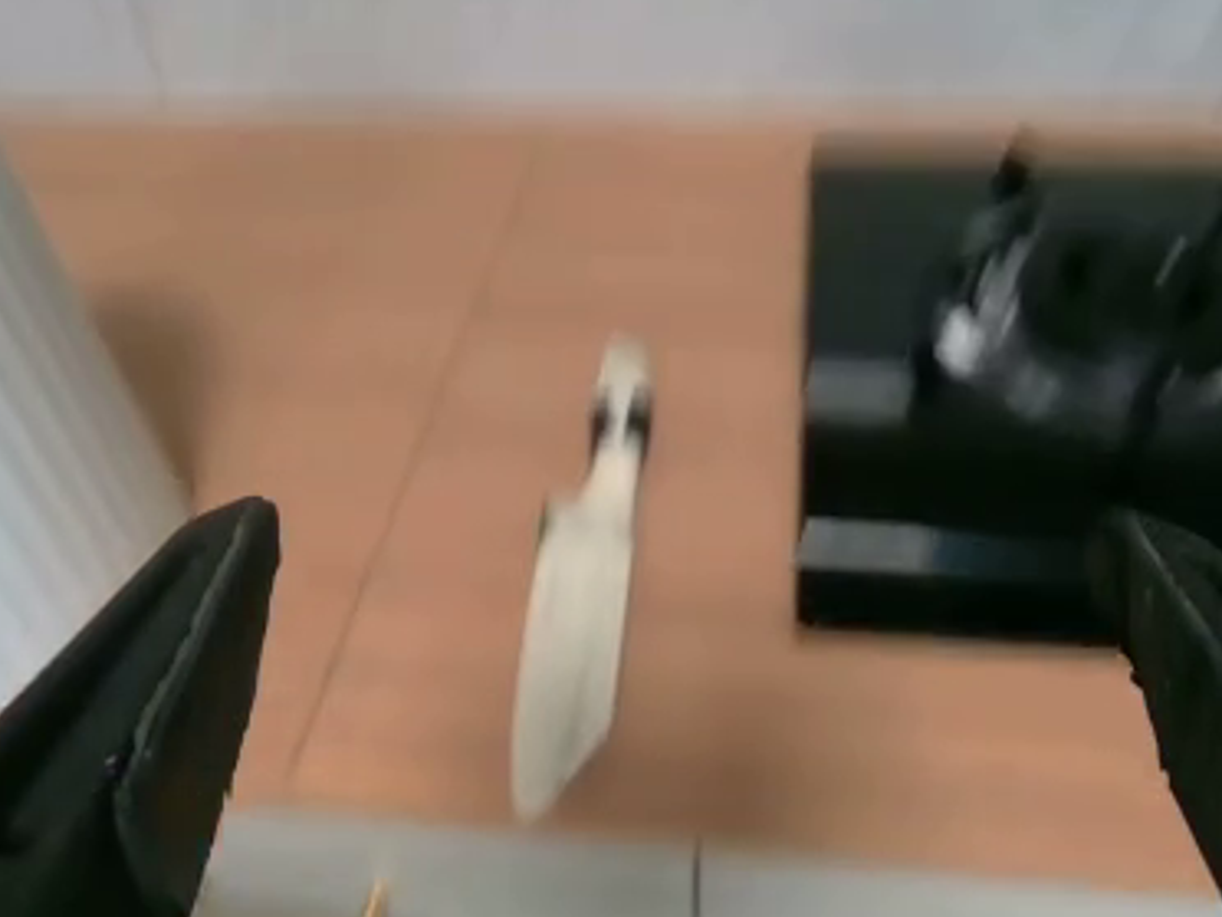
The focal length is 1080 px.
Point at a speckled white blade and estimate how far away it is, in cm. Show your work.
Location: (576, 612)
Edges: (533, 575), (627, 589)
Size in pixels = sqrt((627 - 533)^2 + (589 - 575)^2) = 95 px
True size ≈ 4.1 cm
Depth = focal length * true size / size in pixels = 1080 * 4.1 / 95 = 46.6 cm
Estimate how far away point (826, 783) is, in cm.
40.4
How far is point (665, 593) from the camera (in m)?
0.466
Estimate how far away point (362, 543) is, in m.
0.495
